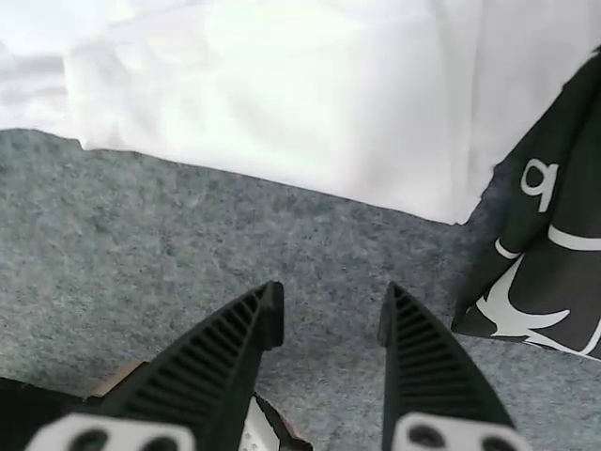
Q: how far away is point (17, 46) from the camera in this shot
A. 106 millimetres B. 151 millimetres C. 74 millimetres D. 215 millimetres
A: B
Q: Can you measure point (216, 54) to point (34, 217)?
A. 38 millimetres B. 21 millimetres C. 117 millimetres D. 67 millimetres
A: C
Q: Can you tell me whether point (216, 54) or point (14, 325) is closer to the camera?
A. point (216, 54) B. point (14, 325)
A: A
Q: Point (314, 412) is how far from the camera?
A. 96 millimetres B. 156 millimetres C. 253 millimetres
A: C
Q: What's the depth of point (255, 331) in this frame?
A. 171 millimetres B. 110 millimetres
A: B
Q: What is the distance between the camera and point (34, 217)?
A. 89 millimetres B. 194 millimetres C. 132 millimetres
A: B
